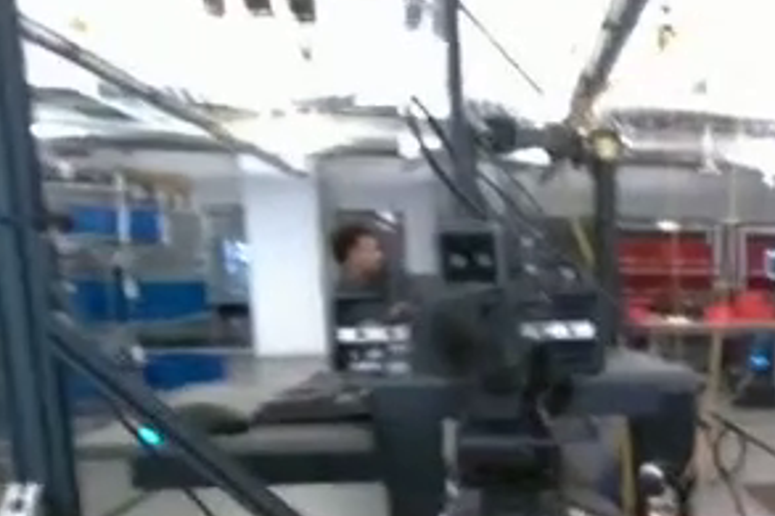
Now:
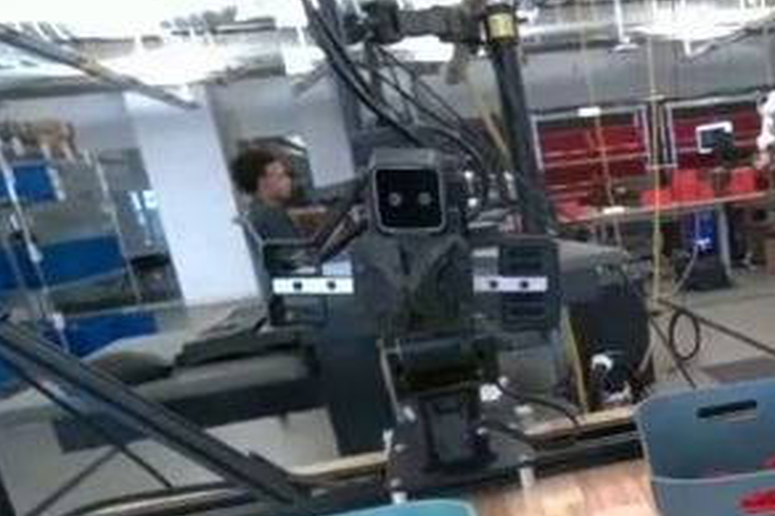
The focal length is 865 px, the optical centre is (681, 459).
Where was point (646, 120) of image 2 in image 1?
[720, 240]
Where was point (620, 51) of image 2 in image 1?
[704, 174]
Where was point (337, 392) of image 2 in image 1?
[398, 469]
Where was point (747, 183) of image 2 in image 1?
out of view
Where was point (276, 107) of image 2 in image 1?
[375, 183]
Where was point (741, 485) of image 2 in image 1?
out of view
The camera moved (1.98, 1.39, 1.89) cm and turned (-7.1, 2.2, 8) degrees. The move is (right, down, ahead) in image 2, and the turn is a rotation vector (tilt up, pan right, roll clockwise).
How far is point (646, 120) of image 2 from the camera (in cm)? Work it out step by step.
In image 1: (720, 240)
Lens distortion: small
Corrected for the turn = (720, 240) rotated by (7.1, -2.2, -8) degrees = (648, 121)
Disparity in x = 648 − 646 = 2 px, too small to triangulate
Depth by eye ≈ 459.0 cm
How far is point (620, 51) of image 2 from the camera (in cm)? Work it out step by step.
In image 1: (704, 174)
Lens distortion: small
Corrected for the turn = (704, 174) rotated by (7.1, -2.2, -8) degrees = (621, 51)
Disparity in x = 621 − 620 = 1 px, too small to triangulate
Depth by eye ≈ 465.4 cm
